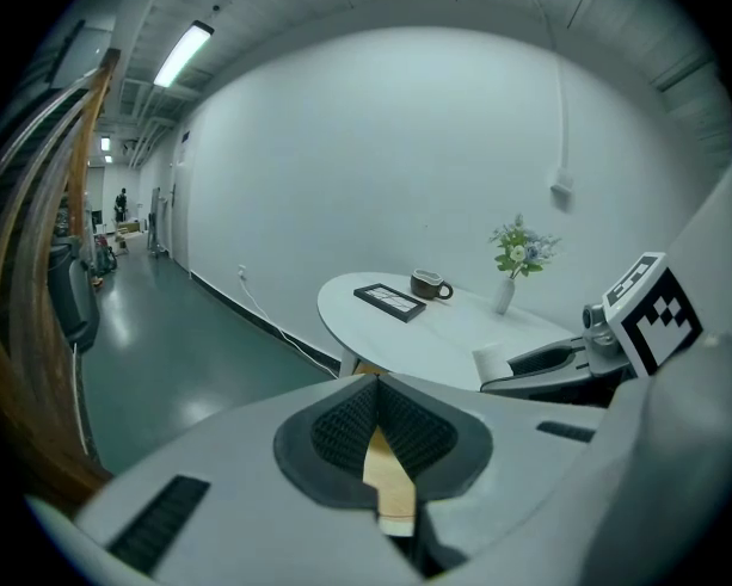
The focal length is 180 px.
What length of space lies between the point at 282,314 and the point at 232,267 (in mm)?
638

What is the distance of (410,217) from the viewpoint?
2.357ft

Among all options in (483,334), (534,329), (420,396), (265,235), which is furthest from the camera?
(265,235)

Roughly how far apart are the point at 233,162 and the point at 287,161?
63.0 cm

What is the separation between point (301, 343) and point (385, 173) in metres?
1.106

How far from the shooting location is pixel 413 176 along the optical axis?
661 mm

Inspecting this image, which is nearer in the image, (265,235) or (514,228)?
(514,228)

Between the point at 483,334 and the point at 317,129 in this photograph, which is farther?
the point at 317,129

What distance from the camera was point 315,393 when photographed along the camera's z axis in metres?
0.082

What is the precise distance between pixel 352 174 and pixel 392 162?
0.192m

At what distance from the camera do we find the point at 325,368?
1128mm

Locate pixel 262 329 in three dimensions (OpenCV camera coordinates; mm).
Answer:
(-821, 295, 1312)

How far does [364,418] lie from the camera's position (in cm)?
8.9

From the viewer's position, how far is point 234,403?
73.3cm

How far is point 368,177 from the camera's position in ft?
2.395

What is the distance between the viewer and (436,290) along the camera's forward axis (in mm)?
502

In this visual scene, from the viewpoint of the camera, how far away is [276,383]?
3.047 ft

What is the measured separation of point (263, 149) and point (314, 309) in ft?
3.605

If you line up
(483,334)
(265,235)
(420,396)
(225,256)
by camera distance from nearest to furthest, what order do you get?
(420,396) < (483,334) < (265,235) < (225,256)

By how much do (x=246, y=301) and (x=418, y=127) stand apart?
1.591m

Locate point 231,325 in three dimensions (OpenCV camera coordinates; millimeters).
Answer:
(-1083, 263, 1259)

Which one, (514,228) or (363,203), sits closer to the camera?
(514,228)

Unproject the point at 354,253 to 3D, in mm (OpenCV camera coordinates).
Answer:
(-58, -191, 858)
